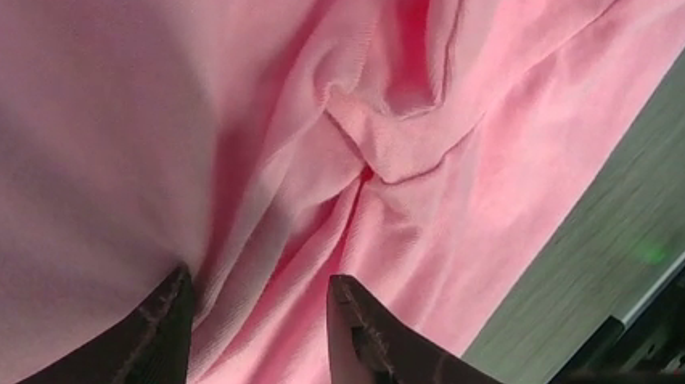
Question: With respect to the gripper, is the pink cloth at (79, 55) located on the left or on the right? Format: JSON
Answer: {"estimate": "left"}

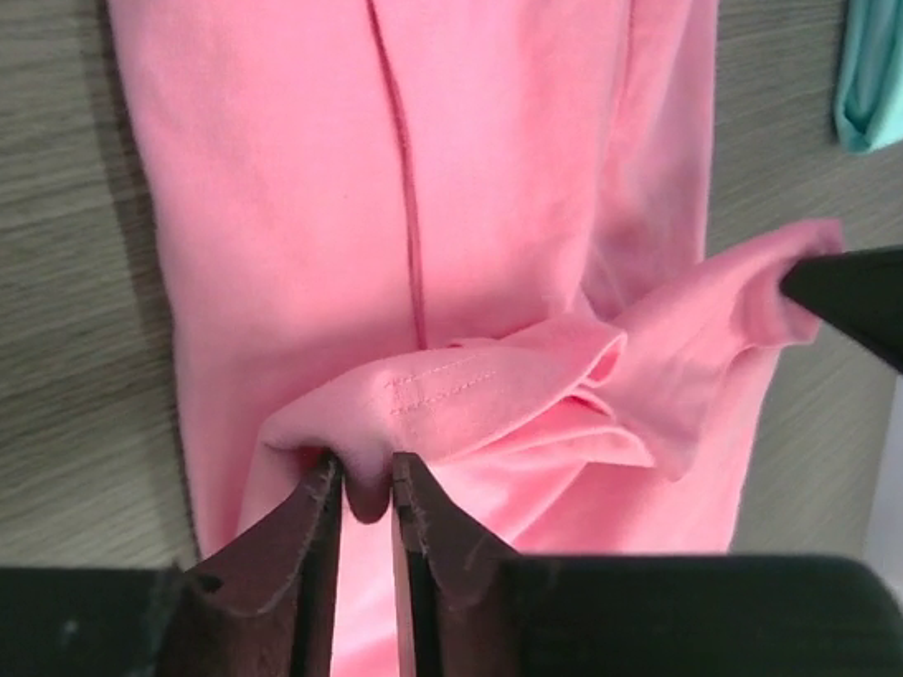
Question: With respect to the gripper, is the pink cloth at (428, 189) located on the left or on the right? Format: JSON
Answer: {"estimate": "right"}

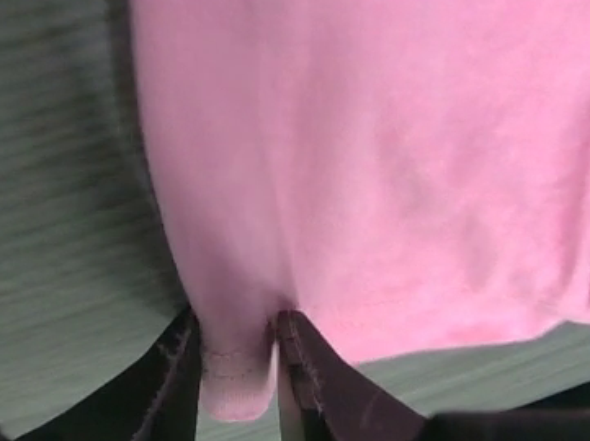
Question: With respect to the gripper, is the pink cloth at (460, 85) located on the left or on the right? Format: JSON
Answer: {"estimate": "right"}

